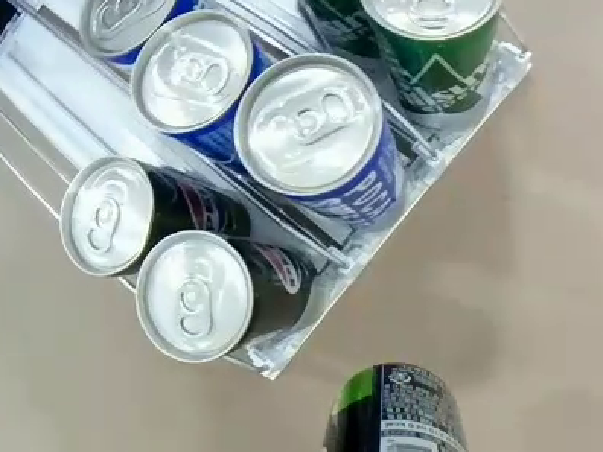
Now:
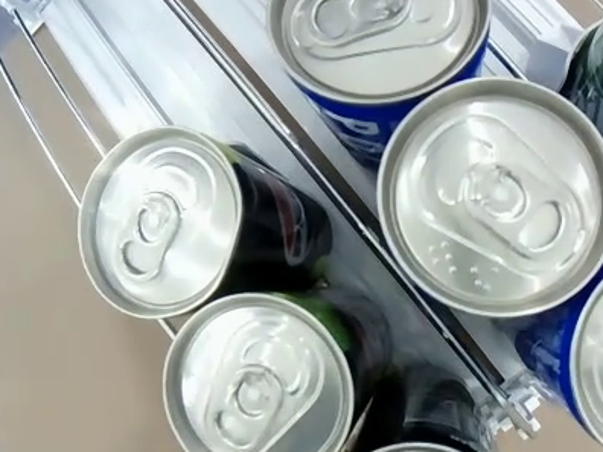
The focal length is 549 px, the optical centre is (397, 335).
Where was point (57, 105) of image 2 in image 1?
[11, 137]
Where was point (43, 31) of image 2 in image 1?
out of view
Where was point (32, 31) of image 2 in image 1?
out of view
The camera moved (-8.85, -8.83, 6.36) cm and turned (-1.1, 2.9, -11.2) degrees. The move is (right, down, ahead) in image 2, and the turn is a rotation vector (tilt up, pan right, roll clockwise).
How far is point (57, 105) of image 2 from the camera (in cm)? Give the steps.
Same point in image 1: (11, 137)
Lens distortion: too large to triangulate
Depth by eye ≈ 25.9 cm
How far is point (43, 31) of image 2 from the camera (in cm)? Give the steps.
Same point in image 1: out of view, so can't triangulate
Depth by eye ≈ 25.2 cm
